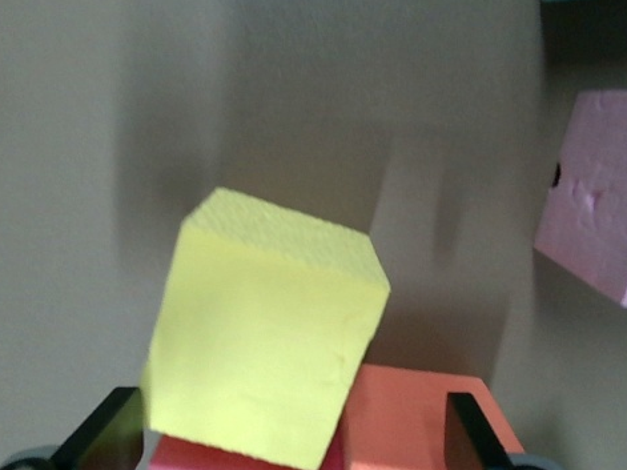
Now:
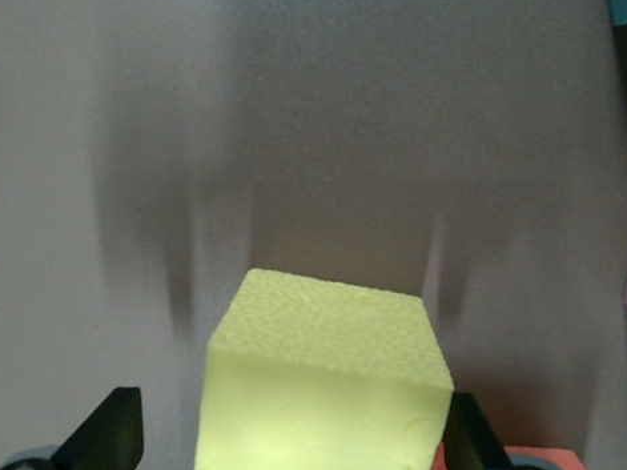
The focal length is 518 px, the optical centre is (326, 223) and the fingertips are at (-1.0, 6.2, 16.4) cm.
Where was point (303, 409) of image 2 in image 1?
[258, 294]
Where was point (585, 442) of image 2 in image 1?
[492, 372]
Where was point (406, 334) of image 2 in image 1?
[353, 253]
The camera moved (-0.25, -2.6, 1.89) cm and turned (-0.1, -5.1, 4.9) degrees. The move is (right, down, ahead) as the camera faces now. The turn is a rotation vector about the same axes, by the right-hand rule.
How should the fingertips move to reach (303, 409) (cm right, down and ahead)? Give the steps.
Match in image 1: (258, 294)
Lens distortion: small
Without the rotation = (258, 294) rotated by (0.1, 5.1, -4.9) degrees = (311, 296)
Parallax in y = 296 - 409 = -113 px
Pixels from centre = 296 - 223 = 73 px
Depth = (focal length × move down - pixels from centre × move ahead) / parallax = (518 × (-2.6) - 73 × 1.89) / (-113) = (-1346.8 - 137.97) / (-113) = -1484.77 / (-113) = 13.1 cm
Right of the camera = (x - centre x) × depth / focal length = (303 - 326) × 13.1 / 518 = -0.6 cm
Down from the camera = (y - centre y) × depth / focal length = (409 - 223) × 13.1 / 518 = 4.7 cm
From the fingertips = (right, down, depth) - fingertips = (-0.6, 4.7, 13.1) - (-1.0, 6.2, 16.4) = (0.4, -1.5, -3.3) cm
Would closing now pinch that exact spot? maybe
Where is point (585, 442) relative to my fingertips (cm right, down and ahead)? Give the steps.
Match in image 1: (492, 372)
Lens distortion: small
Without the rotation = (492, 372) rotated by (0.1, 5.1, -4.9) degrees = (557, 359)
Parallax in y = 359 - 442 = -83 px
Pixels from centre = 359 - 223 = 136 px
Depth = (focal length × move down - pixels from centre × move ahead) / parallax = (518 × (-2.6) - 136 × 1.89) / (-83) = (-1346.8 - 257.04) / (-83) = -1603.84 / (-83) = 19.3 cm
Right of the camera = (x - centre x) × depth / focal length = (585 - 326) × 19.3 / 518 = 9.7 cm
Down from the camera = (y - centre y) × depth / focal length = (442 - 223) × 19.3 / 518 = 8.2 cm
From the fingertips = (right, down, depth) - fingertips = (9.7, 8.2, 19.3) - (-1.0, 6.2, 16.4) = (10.7, 2.0, 2.9) cm
Would closing now pinch that exact spot? no
